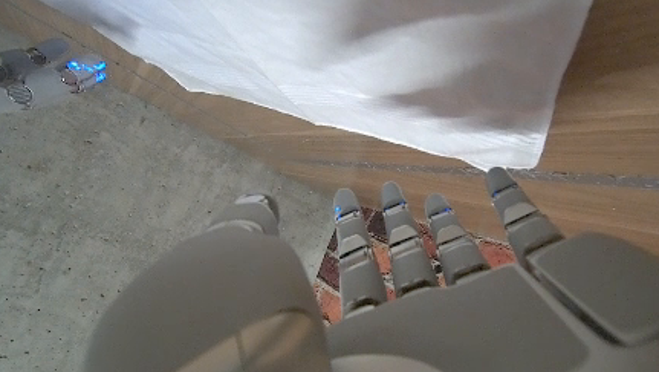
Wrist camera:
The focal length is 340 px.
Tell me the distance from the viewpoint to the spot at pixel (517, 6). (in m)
0.125

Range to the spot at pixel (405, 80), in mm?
207

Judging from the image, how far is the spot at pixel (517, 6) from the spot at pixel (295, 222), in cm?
83.9

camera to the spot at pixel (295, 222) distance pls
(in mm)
934

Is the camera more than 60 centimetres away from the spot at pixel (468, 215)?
Nope.

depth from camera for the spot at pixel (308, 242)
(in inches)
37.8

